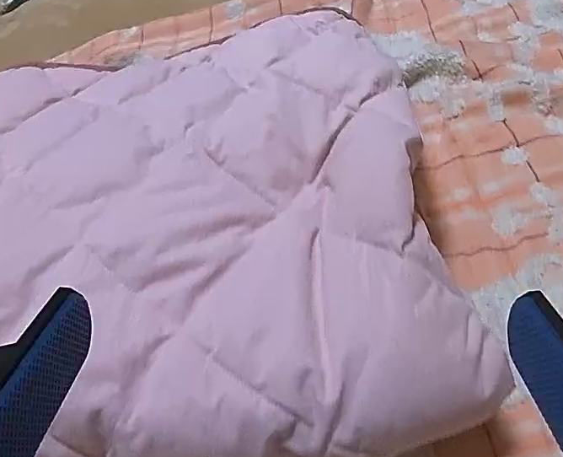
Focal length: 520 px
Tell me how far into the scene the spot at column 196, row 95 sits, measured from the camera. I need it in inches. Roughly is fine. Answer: Somewhere near 11 in.
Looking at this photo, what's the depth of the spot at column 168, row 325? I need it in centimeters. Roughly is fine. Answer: I'd say 20 cm.
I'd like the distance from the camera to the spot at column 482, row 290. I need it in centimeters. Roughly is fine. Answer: It's about 25 cm away.
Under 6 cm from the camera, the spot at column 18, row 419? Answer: no
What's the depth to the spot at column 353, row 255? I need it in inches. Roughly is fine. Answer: Roughly 8 in.
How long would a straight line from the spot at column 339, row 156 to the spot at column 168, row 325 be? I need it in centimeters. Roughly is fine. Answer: About 11 cm.
